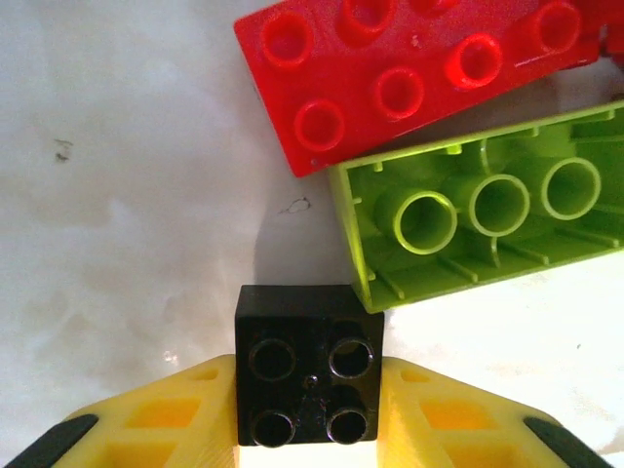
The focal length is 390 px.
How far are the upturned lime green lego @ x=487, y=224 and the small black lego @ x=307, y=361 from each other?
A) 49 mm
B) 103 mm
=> A)
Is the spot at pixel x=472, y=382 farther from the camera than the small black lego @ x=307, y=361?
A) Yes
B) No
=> A)
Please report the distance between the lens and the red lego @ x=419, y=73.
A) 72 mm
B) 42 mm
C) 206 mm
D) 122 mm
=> A)
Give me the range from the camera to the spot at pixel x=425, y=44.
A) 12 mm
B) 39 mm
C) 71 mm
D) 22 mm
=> C)
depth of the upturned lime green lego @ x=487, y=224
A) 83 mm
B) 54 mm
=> A)
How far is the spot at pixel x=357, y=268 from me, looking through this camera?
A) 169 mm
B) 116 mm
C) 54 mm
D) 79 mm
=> D)
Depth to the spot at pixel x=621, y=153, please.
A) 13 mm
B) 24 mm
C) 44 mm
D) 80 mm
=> D)
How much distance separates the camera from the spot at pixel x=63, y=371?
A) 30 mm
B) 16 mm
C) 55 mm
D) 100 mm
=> D)
